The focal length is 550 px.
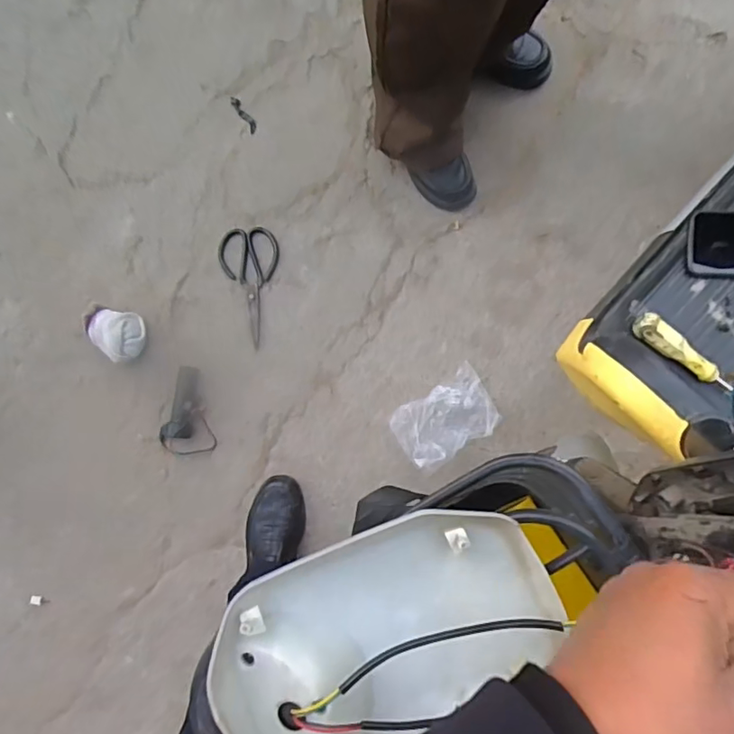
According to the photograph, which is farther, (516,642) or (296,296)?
(296,296)

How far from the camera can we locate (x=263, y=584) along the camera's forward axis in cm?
37.6

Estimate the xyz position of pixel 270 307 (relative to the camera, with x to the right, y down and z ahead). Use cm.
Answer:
(-18.1, -11.0, 103.5)

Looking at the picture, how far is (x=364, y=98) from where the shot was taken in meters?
1.033

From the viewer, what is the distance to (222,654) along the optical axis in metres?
0.370

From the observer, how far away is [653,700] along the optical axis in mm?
228

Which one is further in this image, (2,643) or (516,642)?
(2,643)

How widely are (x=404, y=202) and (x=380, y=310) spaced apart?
0.672ft

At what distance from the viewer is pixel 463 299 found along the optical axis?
3.299 feet

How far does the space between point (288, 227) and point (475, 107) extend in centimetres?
40.4

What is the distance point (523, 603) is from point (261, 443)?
704mm

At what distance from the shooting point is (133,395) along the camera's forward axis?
3.479 ft

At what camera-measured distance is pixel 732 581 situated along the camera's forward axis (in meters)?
0.252

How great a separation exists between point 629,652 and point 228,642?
0.253 metres

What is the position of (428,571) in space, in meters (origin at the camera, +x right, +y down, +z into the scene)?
(0.045, 0.148, 0.402)

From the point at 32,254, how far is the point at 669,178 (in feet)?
4.069

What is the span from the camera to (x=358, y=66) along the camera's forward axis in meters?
1.047

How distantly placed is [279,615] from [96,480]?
2.598ft

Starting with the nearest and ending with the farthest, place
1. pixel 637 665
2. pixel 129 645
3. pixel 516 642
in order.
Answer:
pixel 637 665
pixel 516 642
pixel 129 645

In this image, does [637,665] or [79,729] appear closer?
[637,665]

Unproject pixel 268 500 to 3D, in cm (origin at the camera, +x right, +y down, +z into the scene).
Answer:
(-17.4, 23.5, 97.9)

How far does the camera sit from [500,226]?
1012 mm

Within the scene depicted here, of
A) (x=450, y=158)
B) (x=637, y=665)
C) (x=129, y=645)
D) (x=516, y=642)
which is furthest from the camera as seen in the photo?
(x=129, y=645)
